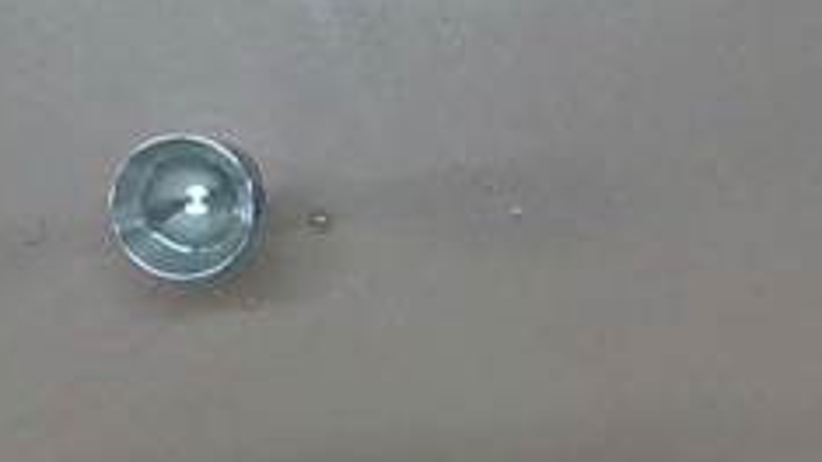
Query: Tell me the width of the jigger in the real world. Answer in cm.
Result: 4.9
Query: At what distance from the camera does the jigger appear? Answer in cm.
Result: 46.1
